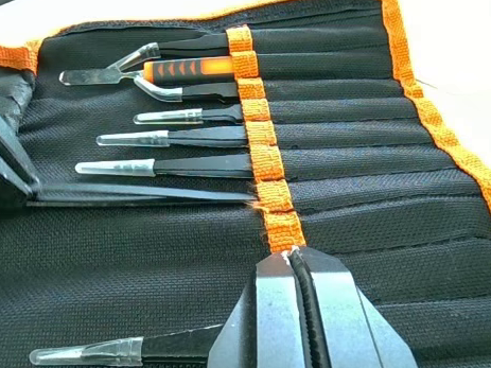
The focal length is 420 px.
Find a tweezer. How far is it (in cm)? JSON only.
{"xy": [222, 167], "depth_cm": 14.5}
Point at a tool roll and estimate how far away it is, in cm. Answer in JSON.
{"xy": [361, 177], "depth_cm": 14.1}
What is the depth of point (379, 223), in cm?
12.5
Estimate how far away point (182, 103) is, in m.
0.17
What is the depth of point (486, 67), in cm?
18.4
